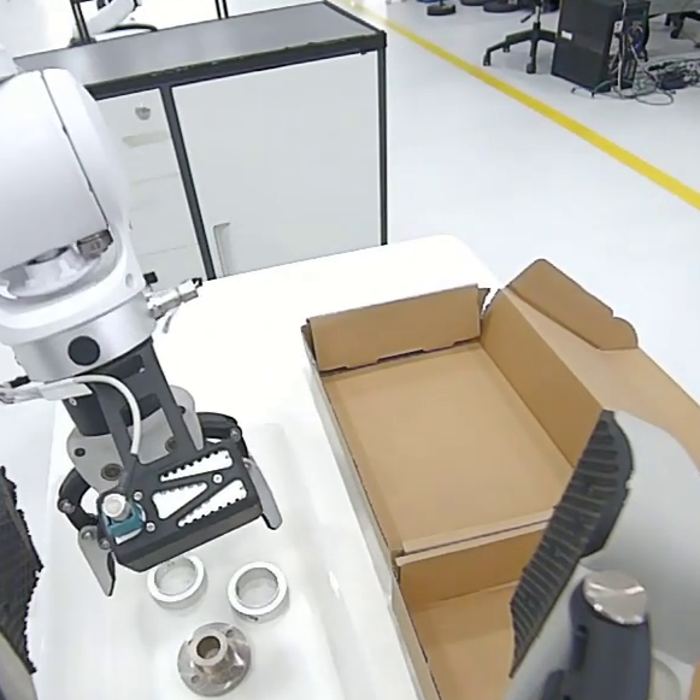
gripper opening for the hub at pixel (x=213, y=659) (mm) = 54
